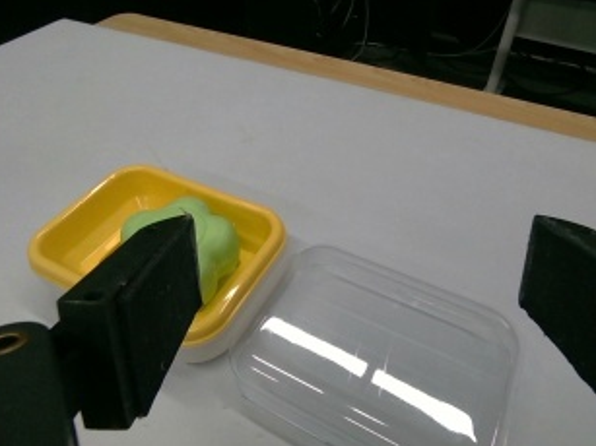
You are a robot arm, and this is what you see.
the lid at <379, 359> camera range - 21.9cm.
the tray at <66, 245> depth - 25.9cm.
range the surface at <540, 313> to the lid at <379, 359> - 14.0cm.
